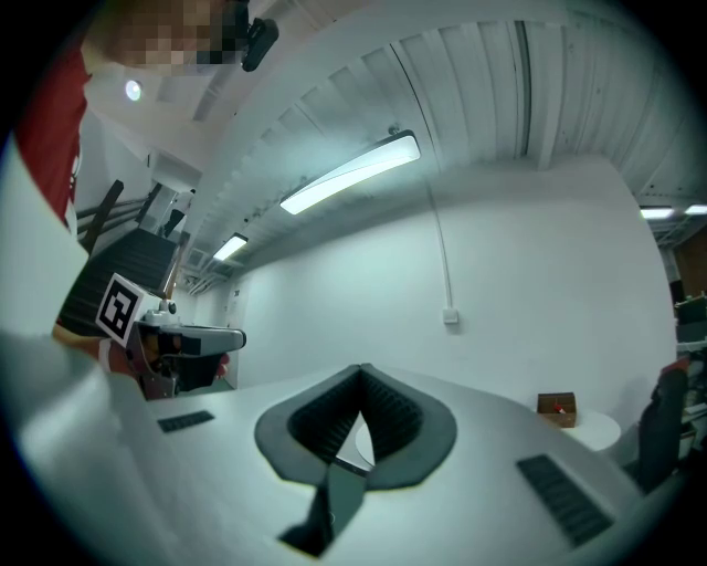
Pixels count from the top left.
Which sits closer to the camera, point (281, 258) or point (215, 265), in this frame? Point (281, 258).
Who's farther from the camera here, the small wall box or point (298, 159)? Point (298, 159).
Point (415, 360) vs point (303, 358): is the first one nearer the camera? Answer yes or no. Yes.
